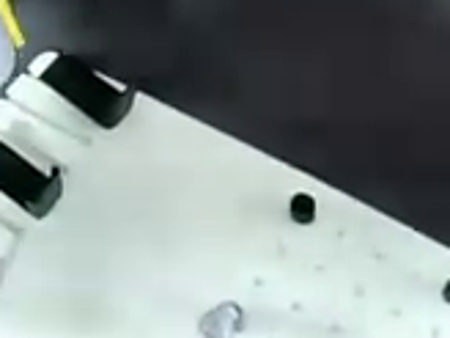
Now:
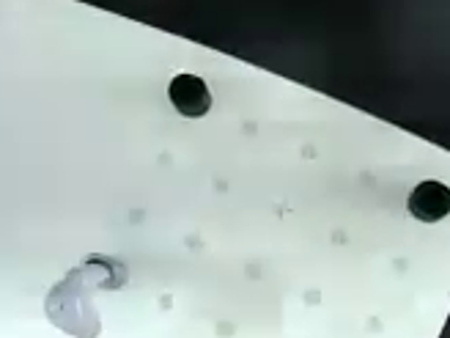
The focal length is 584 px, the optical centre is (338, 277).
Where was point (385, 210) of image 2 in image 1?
[427, 295]
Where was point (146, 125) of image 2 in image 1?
[270, 223]
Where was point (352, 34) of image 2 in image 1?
[412, 178]
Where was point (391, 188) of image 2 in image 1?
[431, 281]
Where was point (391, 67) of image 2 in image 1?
[437, 202]
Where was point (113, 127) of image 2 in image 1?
[245, 222]
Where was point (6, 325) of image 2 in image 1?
out of view
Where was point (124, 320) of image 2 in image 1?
out of view
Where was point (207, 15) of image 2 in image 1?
[313, 154]
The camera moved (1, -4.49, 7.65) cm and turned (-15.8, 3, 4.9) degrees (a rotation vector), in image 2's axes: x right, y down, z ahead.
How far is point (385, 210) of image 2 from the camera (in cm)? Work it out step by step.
Match in image 1: (427, 295)
Lens distortion: small
Corrected for the turn = (427, 295) rotated by (15.8, -3, -4.9) degrees = (392, 125)
Shift in y = 125 - 210 = -85 px
Pixels from centre = 125 - 277 = -152 px
Depth = (focal length * move down - pixels from centre * move ahead) / shift = (584 * (-4.49) - (-152) * 7.65) / (-85) = (-2622.16 - (-1162.8)) / (-85) = -1459.36 / (-85) = 17.2 cm
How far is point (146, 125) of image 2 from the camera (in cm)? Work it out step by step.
Match in image 1: (270, 223)
Lens distortion: too large to triangulate
Depth ~ 17.4 cm
